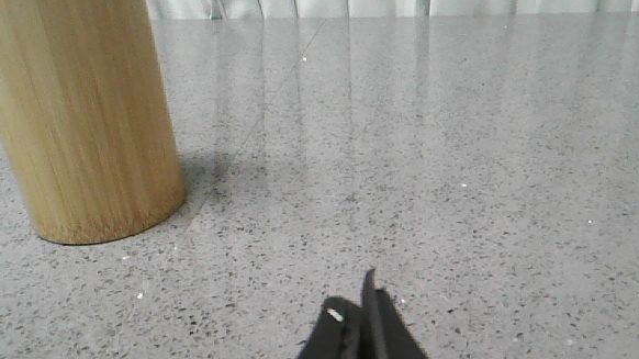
(1) How far should you strafe to line up with the bamboo cylinder at column 86, row 132?
A: left 0.124 meters
B: right 0.124 meters
Solution: A
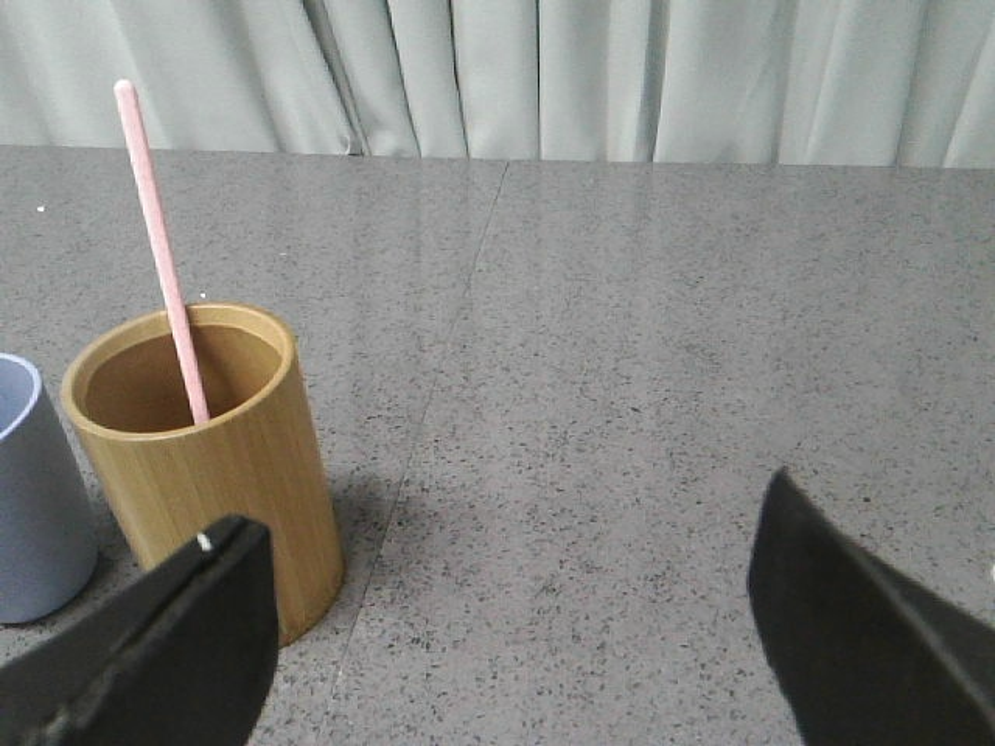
(2) How far should you strafe to line up with the bamboo cylinder at column 174, row 474?
A: right 0.112 meters
B: left 0.112 meters
Solution: B
